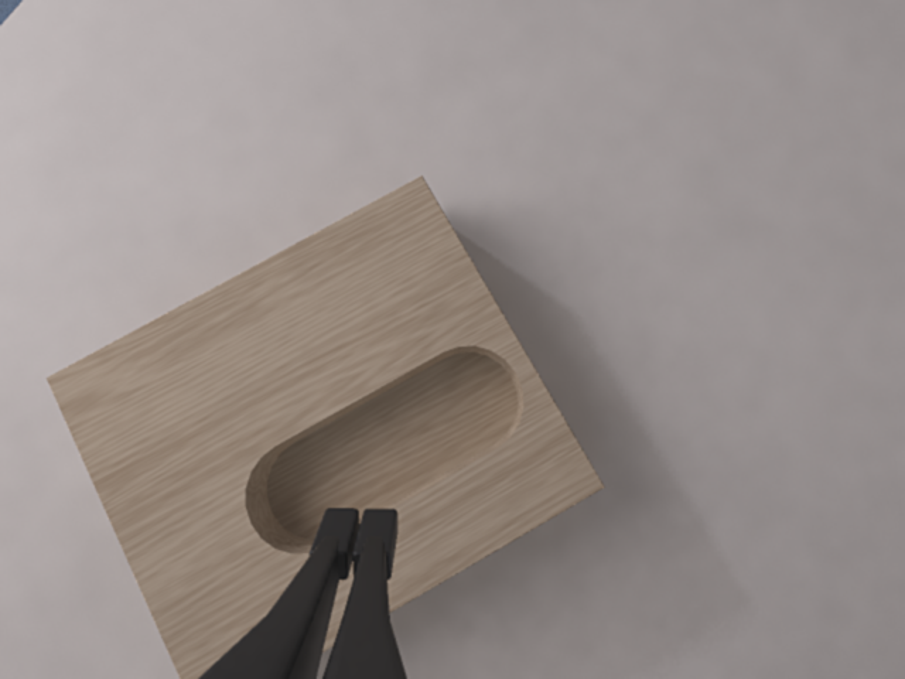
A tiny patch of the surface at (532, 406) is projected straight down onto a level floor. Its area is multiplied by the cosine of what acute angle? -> 0 degrees
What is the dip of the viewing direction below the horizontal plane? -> 82 degrees
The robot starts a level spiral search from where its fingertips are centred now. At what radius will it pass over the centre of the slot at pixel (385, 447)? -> 1.4 cm
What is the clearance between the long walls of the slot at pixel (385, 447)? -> 4.4 cm
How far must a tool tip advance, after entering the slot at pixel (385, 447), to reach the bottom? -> 2.3 cm
